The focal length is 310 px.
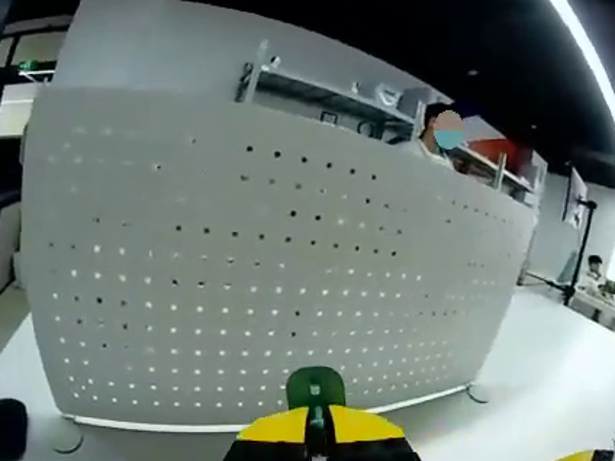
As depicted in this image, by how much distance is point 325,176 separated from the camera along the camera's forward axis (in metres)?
0.293

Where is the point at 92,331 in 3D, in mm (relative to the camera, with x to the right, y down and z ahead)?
(-219, 94, 242)

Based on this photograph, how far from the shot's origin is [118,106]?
212mm

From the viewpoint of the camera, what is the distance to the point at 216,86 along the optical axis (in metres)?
2.444

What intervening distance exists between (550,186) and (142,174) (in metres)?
5.608

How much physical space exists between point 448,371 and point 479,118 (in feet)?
13.727

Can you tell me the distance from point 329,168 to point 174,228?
15.4 cm

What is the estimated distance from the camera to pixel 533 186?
12.015ft

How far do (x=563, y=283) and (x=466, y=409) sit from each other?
178.8 cm

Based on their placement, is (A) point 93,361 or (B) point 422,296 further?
(B) point 422,296

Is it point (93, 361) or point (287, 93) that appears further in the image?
point (287, 93)

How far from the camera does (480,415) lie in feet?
1.355

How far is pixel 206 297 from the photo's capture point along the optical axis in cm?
27.9

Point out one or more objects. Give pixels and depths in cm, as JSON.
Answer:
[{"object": "green hook", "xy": [316, 387], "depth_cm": 10.8}, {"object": "white pegboard", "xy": [269, 270], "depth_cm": 29.6}]

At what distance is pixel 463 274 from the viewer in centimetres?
40.0

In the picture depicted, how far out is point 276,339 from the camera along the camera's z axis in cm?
31.7

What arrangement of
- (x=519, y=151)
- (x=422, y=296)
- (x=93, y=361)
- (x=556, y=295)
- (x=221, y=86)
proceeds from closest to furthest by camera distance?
(x=93, y=361), (x=422, y=296), (x=556, y=295), (x=221, y=86), (x=519, y=151)

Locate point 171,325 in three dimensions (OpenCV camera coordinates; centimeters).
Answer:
(-13.5, 9.1, 27.3)
